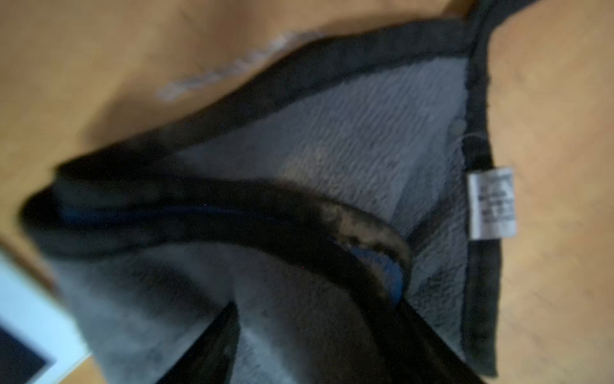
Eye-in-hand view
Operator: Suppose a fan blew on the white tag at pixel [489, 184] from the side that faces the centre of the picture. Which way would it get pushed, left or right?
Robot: right
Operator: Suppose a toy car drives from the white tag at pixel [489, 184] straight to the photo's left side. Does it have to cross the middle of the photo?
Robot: yes
